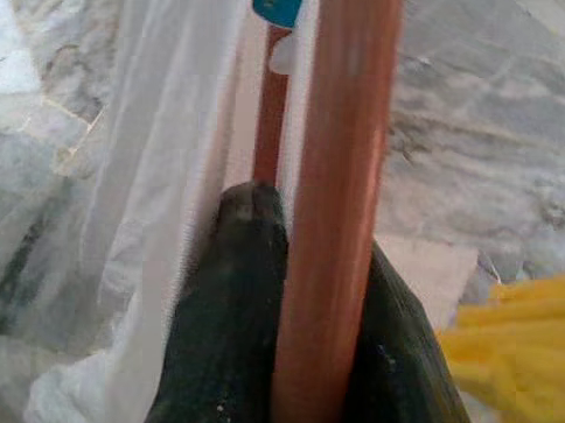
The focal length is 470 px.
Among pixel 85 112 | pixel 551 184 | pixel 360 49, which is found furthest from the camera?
pixel 551 184

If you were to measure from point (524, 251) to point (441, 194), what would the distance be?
0.227 metres

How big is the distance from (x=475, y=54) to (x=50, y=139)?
105.7 cm

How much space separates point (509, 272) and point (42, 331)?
90.6 centimetres

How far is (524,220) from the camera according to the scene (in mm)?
1112

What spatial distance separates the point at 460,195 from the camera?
1066mm

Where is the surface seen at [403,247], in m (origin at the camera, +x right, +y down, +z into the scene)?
(0.235, 0.071, 0.959)

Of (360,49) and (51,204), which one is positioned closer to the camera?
(360,49)

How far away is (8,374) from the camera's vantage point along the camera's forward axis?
2.134 feet

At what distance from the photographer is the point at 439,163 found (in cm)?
107.6

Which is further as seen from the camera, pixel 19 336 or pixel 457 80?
pixel 457 80

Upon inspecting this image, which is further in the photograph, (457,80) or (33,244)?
(457,80)

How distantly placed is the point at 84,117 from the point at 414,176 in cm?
67.2

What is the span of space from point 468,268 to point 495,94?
500 mm

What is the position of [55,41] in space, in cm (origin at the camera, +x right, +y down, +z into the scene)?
(-41.8, -31.3, 84.5)

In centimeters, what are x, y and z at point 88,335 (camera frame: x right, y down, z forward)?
(-29.4, 18.7, 70.7)

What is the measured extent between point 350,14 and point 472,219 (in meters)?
1.062

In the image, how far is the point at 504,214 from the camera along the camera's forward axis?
1096 millimetres

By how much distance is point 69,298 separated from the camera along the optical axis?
28.08 inches

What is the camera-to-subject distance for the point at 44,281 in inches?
27.92

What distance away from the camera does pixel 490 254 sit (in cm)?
104.0

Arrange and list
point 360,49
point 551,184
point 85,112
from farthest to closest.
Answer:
point 551,184 > point 85,112 > point 360,49

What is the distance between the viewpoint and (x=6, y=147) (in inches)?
29.69
